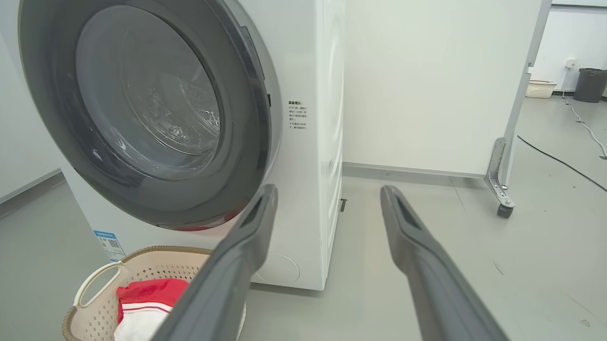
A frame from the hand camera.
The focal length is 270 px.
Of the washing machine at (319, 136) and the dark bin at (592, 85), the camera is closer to the washing machine.
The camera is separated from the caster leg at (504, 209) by 84.3 cm.
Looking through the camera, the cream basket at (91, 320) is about 46.3 cm away.
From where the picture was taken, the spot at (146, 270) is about 58.0 cm away.
